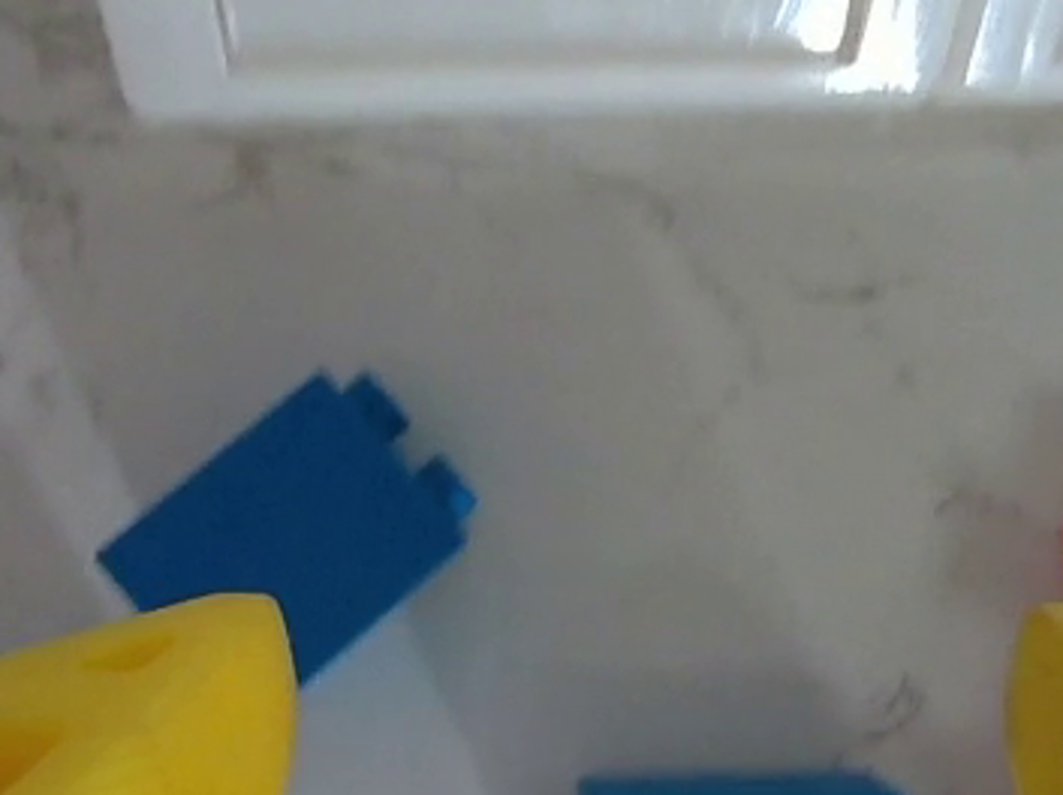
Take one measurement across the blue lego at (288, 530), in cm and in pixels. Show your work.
True span ≈ 3.1 cm
Endpoints: (222, 452), (370, 628)
Span in the image = sqrt((370 - 222)^2 + (628 - 452)^2) = 230 px
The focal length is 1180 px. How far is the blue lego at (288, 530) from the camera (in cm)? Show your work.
Depth = focal length * true span / span in the image = 1180 * 3.1 / 230 = 15.9 cm
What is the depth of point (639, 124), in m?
0.207
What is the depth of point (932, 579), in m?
0.201
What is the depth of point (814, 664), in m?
0.196
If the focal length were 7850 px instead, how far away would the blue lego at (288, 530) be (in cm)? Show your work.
Depth = focal length * true span / span in the image = 7850 * 3.1 / 230 = 105.8 cm
